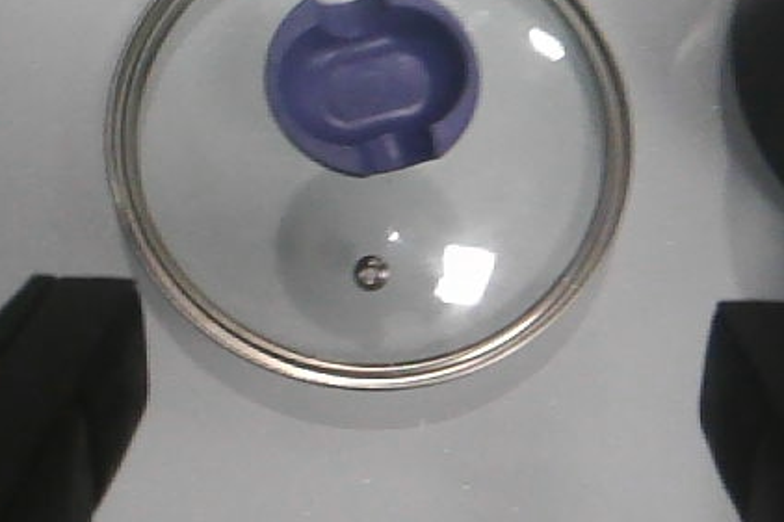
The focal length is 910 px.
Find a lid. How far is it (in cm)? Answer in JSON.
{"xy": [368, 114], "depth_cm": 25.8}
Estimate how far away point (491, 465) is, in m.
0.279
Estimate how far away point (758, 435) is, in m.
0.092
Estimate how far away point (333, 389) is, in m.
0.283
